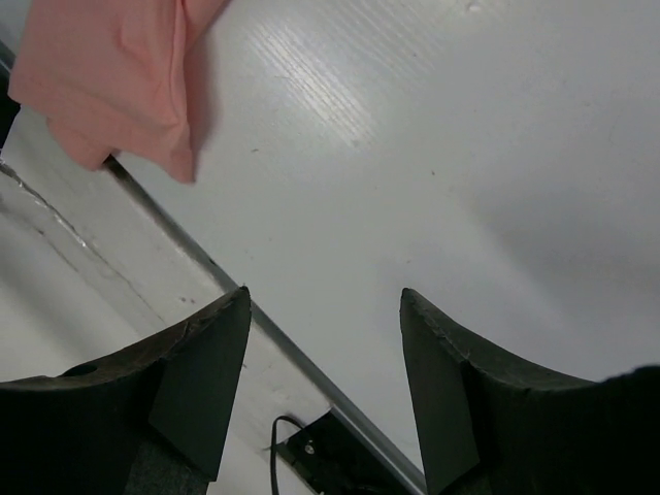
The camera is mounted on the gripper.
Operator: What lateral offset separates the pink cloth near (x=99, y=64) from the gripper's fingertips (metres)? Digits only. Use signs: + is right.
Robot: -0.183
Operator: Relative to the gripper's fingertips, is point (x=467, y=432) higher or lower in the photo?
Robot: lower
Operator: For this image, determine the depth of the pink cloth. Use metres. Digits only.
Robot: 0.312
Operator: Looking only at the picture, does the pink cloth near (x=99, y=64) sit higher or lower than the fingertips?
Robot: higher
